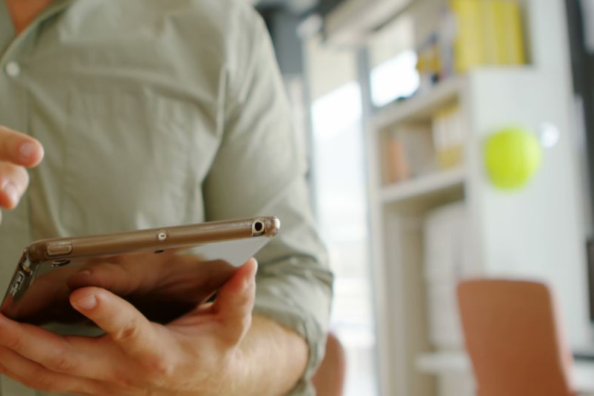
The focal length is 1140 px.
- depth at the shirt pocket: 99.3 centimetres
- lens-to-tablet distance: 72.5 centimetres
- measured distance the shirt pocket located at 134,160 to the tablet located at 134,270: 27.8 centimetres
- larger camera distance the point at 238,318 or the point at 85,51: the point at 85,51
- the point at 45,209 observed depth: 96.1 centimetres
